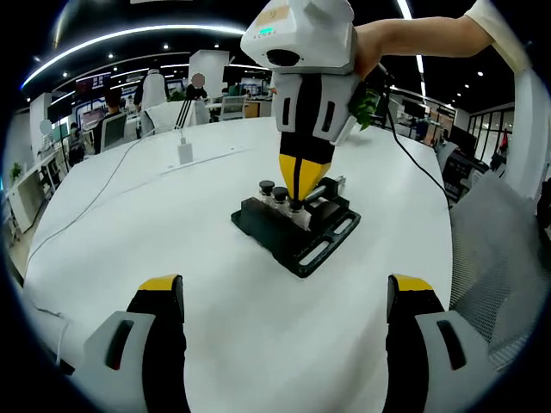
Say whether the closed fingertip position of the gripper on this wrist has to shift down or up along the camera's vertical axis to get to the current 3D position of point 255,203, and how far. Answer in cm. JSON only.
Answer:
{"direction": "up", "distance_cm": 5.4}

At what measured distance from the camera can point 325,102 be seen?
0.432 ft

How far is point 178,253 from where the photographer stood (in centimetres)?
18.8

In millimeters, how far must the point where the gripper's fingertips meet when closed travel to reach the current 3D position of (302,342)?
64

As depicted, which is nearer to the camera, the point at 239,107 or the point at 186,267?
the point at 186,267

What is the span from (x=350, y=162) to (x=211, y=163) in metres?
0.394

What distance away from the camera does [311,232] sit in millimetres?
212

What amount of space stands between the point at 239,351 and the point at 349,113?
213mm

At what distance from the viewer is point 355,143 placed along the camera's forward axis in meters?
0.749

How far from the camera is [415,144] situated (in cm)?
108.9

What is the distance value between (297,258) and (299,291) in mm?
41

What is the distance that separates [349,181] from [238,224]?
0.272m

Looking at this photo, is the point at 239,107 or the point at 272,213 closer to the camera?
the point at 272,213

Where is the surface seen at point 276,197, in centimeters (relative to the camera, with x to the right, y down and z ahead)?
(-0.6, -0.3, 20.0)

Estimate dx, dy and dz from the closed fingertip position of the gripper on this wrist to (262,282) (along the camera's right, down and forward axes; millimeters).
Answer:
(-24, 26, 56)

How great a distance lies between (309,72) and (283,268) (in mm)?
195

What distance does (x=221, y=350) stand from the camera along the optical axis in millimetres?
105

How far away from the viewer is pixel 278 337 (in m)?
0.122

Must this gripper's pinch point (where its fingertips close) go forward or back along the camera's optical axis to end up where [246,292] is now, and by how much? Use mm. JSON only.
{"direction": "forward", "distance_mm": 43}

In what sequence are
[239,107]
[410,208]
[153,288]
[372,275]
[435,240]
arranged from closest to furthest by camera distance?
1. [153,288]
2. [372,275]
3. [435,240]
4. [410,208]
5. [239,107]

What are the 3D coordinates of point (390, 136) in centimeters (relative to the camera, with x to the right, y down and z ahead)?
(85.9, -50.4, 119.8)

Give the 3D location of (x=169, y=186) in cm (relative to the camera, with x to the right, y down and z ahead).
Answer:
(-23.1, -2.8, 32.0)

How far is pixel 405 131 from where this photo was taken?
147.87 inches

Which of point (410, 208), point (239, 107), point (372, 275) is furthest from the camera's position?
point (239, 107)

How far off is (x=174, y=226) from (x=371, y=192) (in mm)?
372

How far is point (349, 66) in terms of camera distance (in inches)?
3.97

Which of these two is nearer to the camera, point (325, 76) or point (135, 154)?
point (325, 76)
